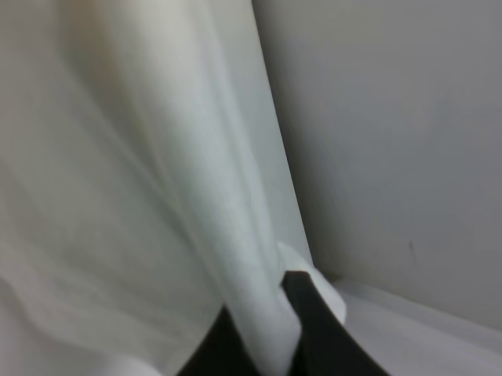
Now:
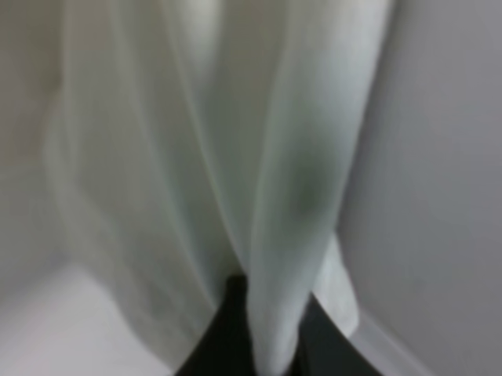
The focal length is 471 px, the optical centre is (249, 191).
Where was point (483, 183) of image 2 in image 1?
[413, 141]
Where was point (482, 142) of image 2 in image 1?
[394, 106]
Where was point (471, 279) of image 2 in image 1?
[450, 227]
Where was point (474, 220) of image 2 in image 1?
[424, 175]
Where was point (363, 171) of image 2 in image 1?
[314, 170]
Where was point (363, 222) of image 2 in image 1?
[338, 214]
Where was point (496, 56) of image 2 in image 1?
[366, 32]
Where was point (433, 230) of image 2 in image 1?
[396, 198]
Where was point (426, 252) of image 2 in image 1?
[401, 219]
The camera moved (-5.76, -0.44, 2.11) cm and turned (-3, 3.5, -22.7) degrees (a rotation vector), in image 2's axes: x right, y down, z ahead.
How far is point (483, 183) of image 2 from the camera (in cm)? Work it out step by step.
Same point in image 1: (413, 141)
Lens distortion: small
Without the rotation = (413, 141) rotated by (3, -3.5, 22.7) degrees = (394, 178)
Parallax in x = 394 - 483 = -89 px
Pixels from centre = 394 - 249 = 145 px
Depth = (focal length * move right - pixels from centre * move ahead) / parallax = (471 * (-5.76) - 145 * 2.11) / (-89) = (-2712.96 - 305.95) / (-89) = -3018.91 / (-89) = 33.9 cm
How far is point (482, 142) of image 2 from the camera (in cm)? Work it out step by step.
Same point in image 1: (394, 106)
Lens distortion: small
Without the rotation = (394, 106) rotated by (3, -3.5, 22.7) degrees = (391, 139)
Parallax in x = 391 - 482 = -91 px
Pixels from centre = 391 - 249 = 142 px
Depth = (focal length * move right - pixels from centre * move ahead) / parallax = (471 * (-5.76) - 142 * 2.11) / (-91) = (-2712.96 - 299.62) / (-91) = -3012.58 / (-91) = 33.1 cm
